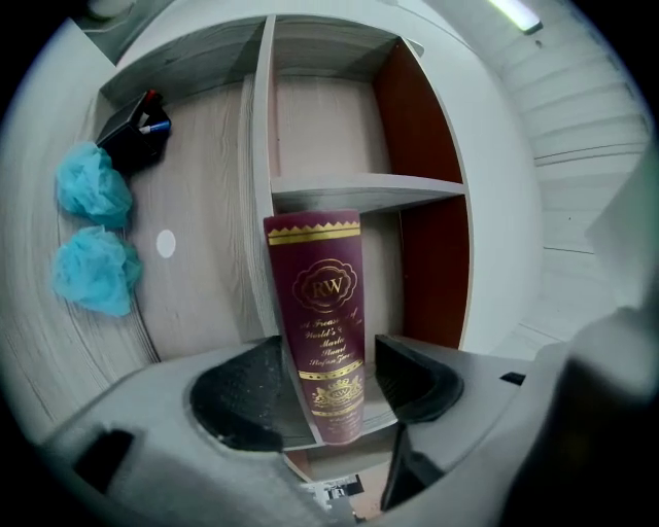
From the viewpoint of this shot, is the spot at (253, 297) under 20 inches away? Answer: yes
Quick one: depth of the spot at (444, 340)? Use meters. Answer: 0.188 meters
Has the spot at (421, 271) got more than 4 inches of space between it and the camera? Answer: yes
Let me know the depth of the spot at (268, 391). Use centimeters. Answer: 6.2 centimeters
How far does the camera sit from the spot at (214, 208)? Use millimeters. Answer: 203 millimeters
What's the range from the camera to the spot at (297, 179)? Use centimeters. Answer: 10.1 centimeters
